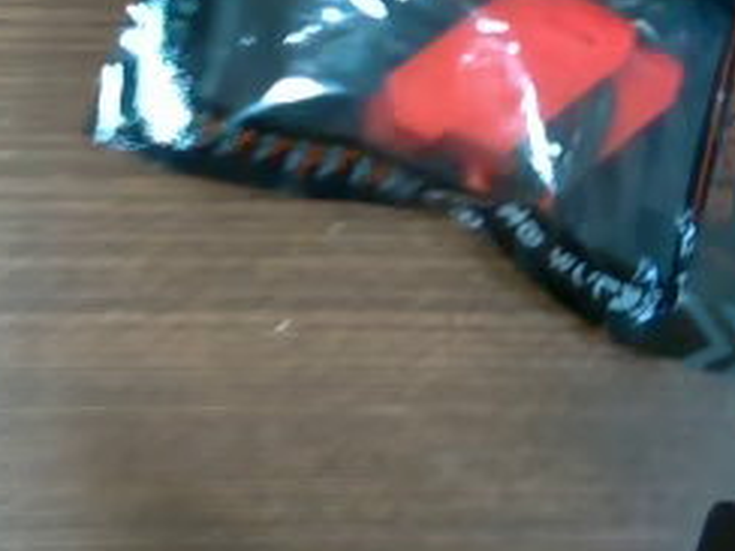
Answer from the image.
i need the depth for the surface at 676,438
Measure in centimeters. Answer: 20.6 centimeters.
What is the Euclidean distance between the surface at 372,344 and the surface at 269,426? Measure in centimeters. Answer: 2.5 centimeters.
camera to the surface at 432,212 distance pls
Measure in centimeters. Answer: 19.7 centimeters.
